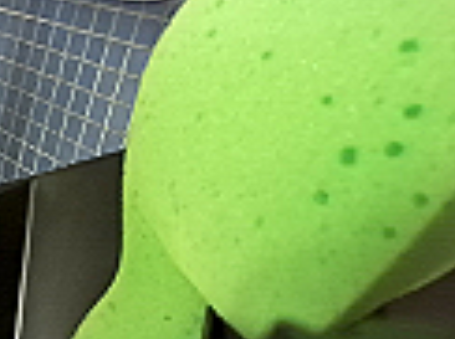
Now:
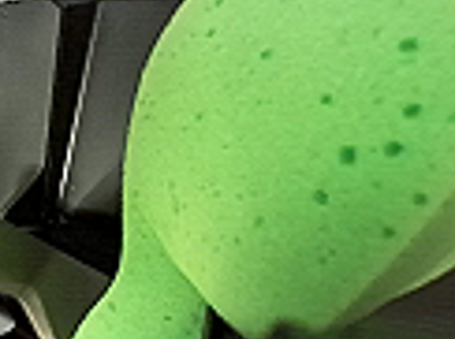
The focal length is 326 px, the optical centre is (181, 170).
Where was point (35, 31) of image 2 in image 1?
out of view
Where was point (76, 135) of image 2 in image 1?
[22, 330]
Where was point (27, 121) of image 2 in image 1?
out of view
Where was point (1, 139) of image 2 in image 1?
out of view
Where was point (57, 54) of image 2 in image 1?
out of view
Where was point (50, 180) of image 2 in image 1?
out of view
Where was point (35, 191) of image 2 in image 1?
out of view
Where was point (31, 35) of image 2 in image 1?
out of view
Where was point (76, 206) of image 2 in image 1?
out of view
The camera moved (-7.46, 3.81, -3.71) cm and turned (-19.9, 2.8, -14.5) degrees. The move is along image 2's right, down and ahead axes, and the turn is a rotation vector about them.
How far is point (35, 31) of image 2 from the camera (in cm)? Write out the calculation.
Same point in image 1: out of view, so can't triangulate
Depth by eye ≈ 36.1 cm
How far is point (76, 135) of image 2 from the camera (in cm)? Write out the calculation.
Same point in image 1: (22, 330)
Lens distortion: small
With the camera's turn undone = (22, 330) rotated by (19.9, -2.8, 14.5) degrees = (-4, 166)
Parallax in x = -4 - 76 = -80 px
Pixels from centre = -4 - 181 = -185 px
Depth = (focal length * move right - pixels from centre * move ahead) / parallax = (326 * (-7.46) - (-185) * (-3.71)) / (-80) = (-2431.96 - 686.35) / (-80) = -3118.31 / (-80) = 39.0 cm
